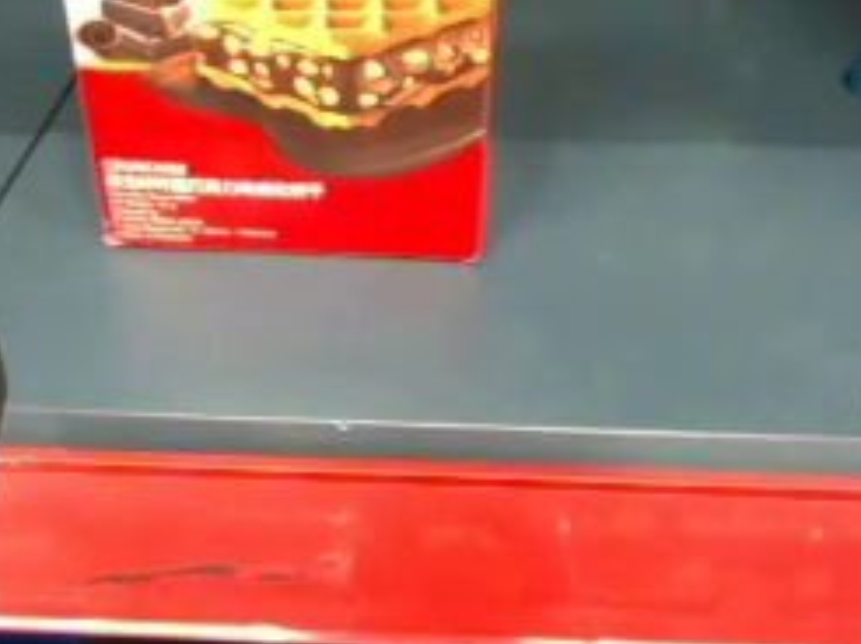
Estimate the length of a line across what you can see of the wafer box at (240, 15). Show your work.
Physical size ≈ 10.3 cm
Endpoints: (68, 15), (495, 15)
Apparent size = 495 - 68 = 427 px
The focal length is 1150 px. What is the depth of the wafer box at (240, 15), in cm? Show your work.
Depth = focal length × physical size / apparent size = 1150 × 10.3 / 427 = 27.7 cm
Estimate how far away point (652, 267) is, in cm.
29.9
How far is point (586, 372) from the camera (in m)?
0.262
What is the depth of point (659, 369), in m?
0.262
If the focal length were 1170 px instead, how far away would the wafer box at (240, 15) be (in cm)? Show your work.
Depth = focal length × physical size / apparent size = 1170 × 10.3 / 427 = 28.2 cm
